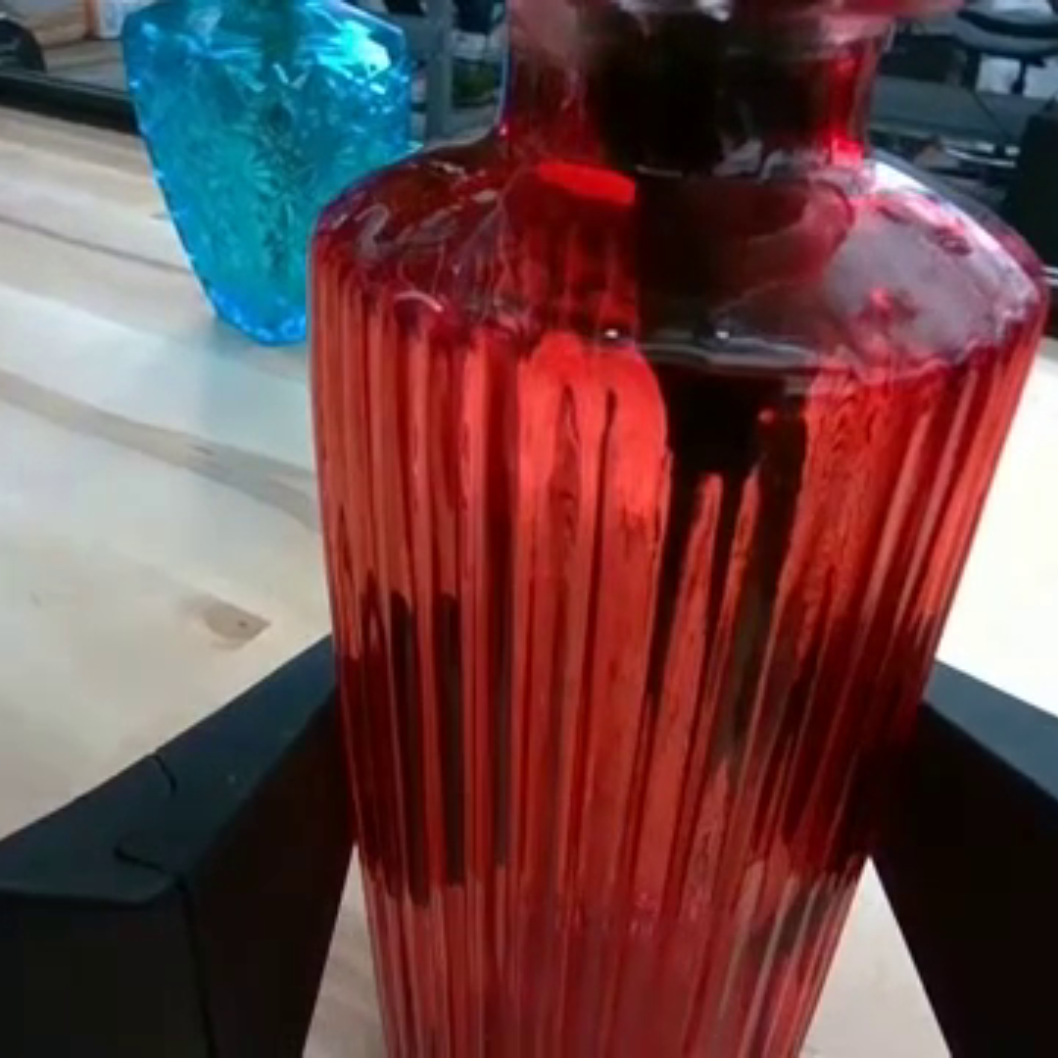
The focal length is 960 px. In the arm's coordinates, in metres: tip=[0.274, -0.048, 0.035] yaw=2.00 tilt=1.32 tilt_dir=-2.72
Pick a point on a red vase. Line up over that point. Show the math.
Red vase: at (665, 530)
Going straight down, the gripper lands at: (598, 962)
Gap right in the picture ≈ -0.003 m
Gap up in the picture ≈ -0.031 m (measured parallel to the ground, though from here the point appears above the landing spot)
Picture right, in the arm's axes = (cos(yaw), sin(yaw)) = (cos(2.00), sin(2.00)) = (-0.416, 0.909)
Picture up, in the arm's axes = (-sin(yaw), cos(yaw)) = (-0.909, -0.416)
Move = gap right · picture right + gap up · picture up = -0.003 · (-0.416, 0.909) + (-0.031) · (-0.909, -0.416) = (0.029, 0.010) m
Goal = tip + move = (0.274, -0.048) + (0.029, 0.010) = (0.303, -0.038) m
Length of the move = √(0.029² + 0.010²) = 0.031 m
Lined up before moving (within 0.02 m)? 0.031 ≥ 0.02, so no
